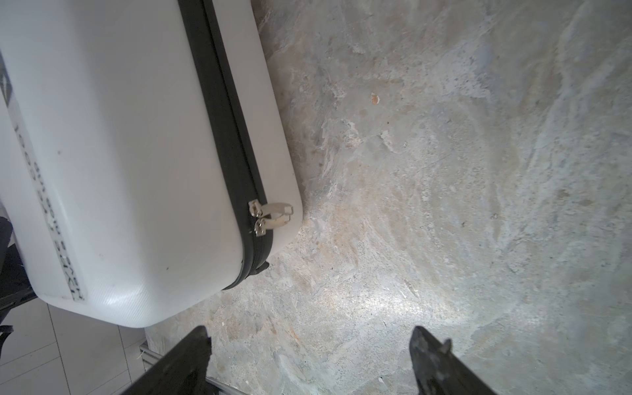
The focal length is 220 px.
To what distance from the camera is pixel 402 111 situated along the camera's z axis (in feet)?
0.709

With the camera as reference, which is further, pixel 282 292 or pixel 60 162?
pixel 282 292

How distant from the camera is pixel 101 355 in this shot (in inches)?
26.43

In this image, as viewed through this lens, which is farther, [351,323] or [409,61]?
[351,323]

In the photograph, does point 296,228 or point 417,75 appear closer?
point 417,75

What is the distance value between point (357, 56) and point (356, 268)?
219 mm

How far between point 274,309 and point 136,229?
270 millimetres

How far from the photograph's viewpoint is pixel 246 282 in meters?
0.385

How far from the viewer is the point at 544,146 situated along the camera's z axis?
0.169 metres

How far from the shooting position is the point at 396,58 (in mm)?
212

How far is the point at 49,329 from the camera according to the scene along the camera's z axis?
0.592 meters

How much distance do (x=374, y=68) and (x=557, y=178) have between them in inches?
6.87

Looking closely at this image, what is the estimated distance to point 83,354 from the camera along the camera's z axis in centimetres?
64.0

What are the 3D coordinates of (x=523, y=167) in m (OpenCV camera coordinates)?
(0.175, -0.034, 0.176)

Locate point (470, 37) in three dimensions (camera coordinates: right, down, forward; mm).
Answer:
(136, -135, 181)

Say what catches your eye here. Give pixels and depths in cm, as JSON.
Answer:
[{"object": "luggage", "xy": [119, 154], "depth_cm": 12.0}]

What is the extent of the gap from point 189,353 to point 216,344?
18.31 inches

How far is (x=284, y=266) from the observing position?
0.330 metres
